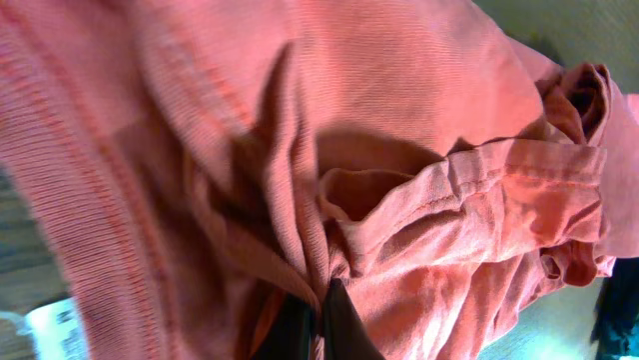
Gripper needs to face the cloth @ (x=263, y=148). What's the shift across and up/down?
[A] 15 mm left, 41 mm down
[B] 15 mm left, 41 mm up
B
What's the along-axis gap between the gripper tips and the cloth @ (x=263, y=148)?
11 mm
